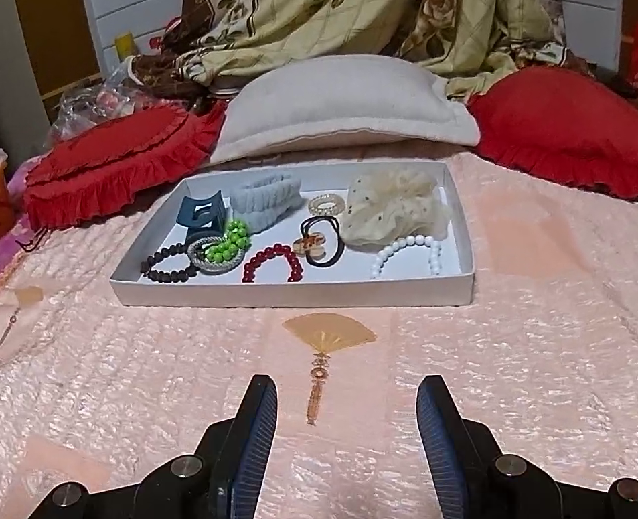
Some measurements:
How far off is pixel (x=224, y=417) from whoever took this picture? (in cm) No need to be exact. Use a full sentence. Pixel (x=224, y=417) is at a depth of 27 cm.
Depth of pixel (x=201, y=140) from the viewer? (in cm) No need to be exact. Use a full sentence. Pixel (x=201, y=140) sits 58 cm from the camera.
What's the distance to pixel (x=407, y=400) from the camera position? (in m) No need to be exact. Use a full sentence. Measured from the camera, pixel (x=407, y=400) is 0.26 m away.
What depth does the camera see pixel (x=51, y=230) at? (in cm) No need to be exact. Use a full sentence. Pixel (x=51, y=230) sits 56 cm from the camera.
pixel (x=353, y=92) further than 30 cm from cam Yep.
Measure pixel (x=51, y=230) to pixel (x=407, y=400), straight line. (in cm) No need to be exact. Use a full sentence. The distance from pixel (x=51, y=230) to pixel (x=407, y=400) is 59 cm.
